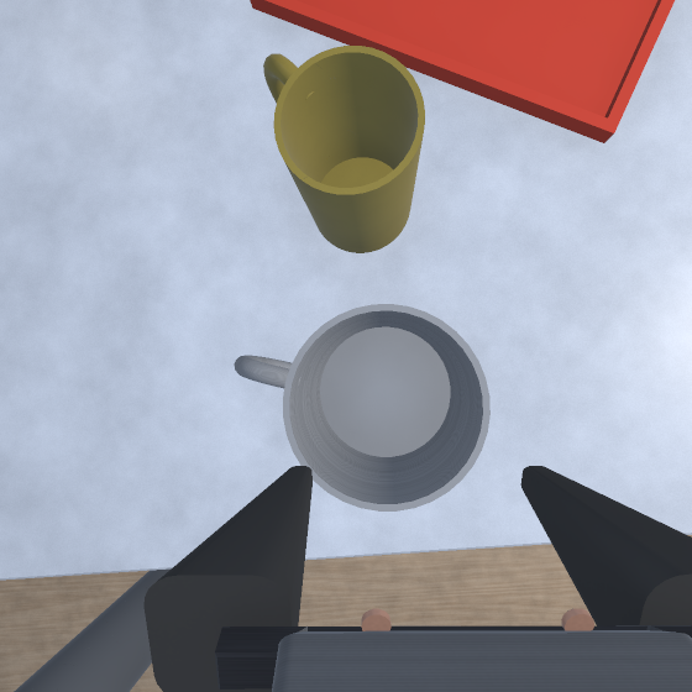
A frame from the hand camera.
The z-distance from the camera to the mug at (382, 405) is 28 centimetres.
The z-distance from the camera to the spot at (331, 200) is 20 centimetres.
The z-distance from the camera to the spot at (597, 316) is 28 centimetres.
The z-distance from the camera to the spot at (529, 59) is 28 centimetres.
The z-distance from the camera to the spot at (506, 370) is 28 centimetres.
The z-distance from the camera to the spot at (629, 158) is 28 centimetres.
